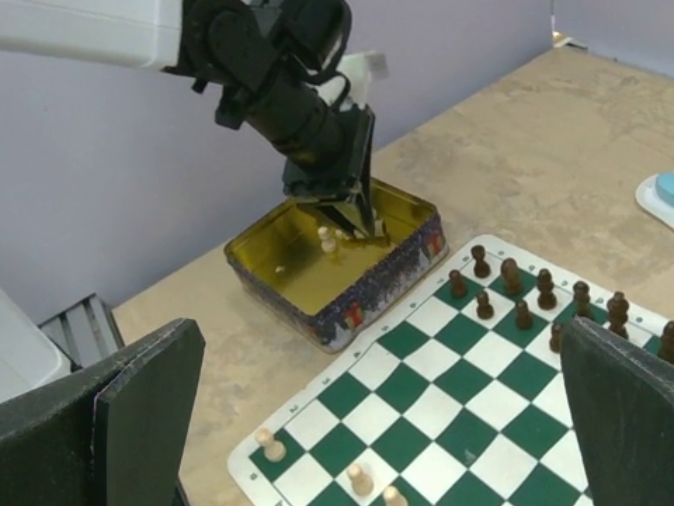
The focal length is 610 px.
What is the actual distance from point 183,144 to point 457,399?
0.429m

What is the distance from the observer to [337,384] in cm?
54.0

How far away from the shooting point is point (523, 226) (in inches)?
24.16

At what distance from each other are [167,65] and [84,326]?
41.5cm

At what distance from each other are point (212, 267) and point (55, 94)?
0.240m

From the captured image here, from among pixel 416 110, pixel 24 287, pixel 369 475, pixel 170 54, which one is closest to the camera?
pixel 170 54

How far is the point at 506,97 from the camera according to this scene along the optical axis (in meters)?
0.804

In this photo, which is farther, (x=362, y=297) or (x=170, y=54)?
(x=362, y=297)

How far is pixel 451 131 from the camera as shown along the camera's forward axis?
0.782 metres

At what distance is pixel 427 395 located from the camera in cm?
50.0

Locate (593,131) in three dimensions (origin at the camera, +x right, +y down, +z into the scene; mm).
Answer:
(299, -142, 692)

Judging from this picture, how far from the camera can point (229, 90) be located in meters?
0.463

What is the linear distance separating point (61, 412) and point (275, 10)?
0.433 m

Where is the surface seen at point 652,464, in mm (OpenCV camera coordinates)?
(51, 34, 94)

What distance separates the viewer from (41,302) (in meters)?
0.723

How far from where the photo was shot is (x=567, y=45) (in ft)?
2.840

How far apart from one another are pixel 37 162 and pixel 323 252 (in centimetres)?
30.7

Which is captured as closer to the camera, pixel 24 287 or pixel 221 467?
pixel 221 467

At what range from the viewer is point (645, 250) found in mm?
540

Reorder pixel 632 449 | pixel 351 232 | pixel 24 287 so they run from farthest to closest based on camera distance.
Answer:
pixel 24 287 → pixel 351 232 → pixel 632 449

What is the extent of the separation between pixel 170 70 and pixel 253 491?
0.322 m

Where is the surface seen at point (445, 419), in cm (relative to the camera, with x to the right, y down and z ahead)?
(8.7, 13.3, 47.8)

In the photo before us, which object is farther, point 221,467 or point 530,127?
point 530,127
